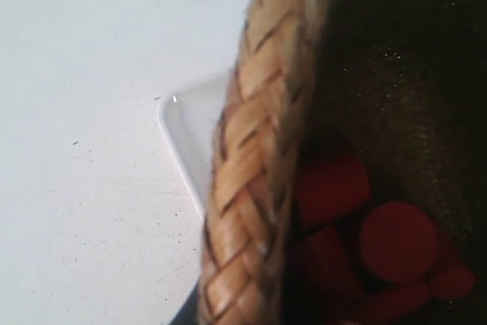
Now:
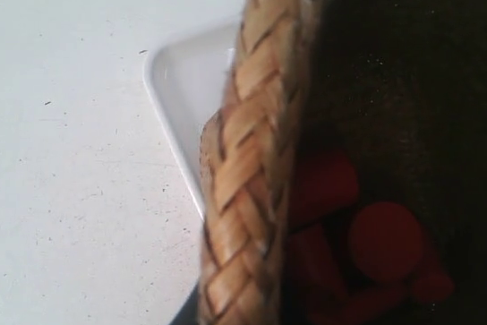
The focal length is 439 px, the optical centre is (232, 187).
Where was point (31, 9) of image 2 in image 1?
[63, 66]
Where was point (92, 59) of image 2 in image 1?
[114, 105]
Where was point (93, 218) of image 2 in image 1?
[114, 240]
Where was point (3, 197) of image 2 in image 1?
[35, 223]
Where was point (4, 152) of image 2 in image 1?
[37, 184]
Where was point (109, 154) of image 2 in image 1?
[128, 185]
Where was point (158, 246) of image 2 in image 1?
[171, 265]
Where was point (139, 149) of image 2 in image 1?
[154, 181]
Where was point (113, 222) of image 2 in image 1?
[131, 244]
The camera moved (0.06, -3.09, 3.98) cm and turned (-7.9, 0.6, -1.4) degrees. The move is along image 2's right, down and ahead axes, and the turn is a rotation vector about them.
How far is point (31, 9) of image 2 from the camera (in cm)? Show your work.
Same point in image 1: (63, 66)
Lens distortion: small
Corrected for the turn = (63, 66) rotated by (7.9, -0.6, 1.4) degrees = (53, -7)
Shift in x = 53 − 31 = 22 px
Pixels from centre = 53 − 232 = -179 px
Depth = (focal length × move right − pixels from centre × move ahead) / shift = (439 × 0.06 − (-179) × 3.98) / 22 = (26.34 − (-712.42)) / 22 = 738.76 / 22 = 33.6 cm
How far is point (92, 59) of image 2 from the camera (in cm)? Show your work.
Same point in image 1: (114, 105)
Lens distortion: small
Corrected for the turn = (114, 105) rotated by (7.9, -0.6, 1.4) degrees = (107, 37)
Shift in y = 37 − 59 = -22 px
Pixels from centre = 37 − 187 = -150 px
Depth = (focal length × move down − pixels from centre × move ahead) / shift = (439 × (-3.09) − (-150) × 3.98) / (-22) = (-1356.51 − (-597)) / (-22) = -759.51 / (-22) = 34.5 cm
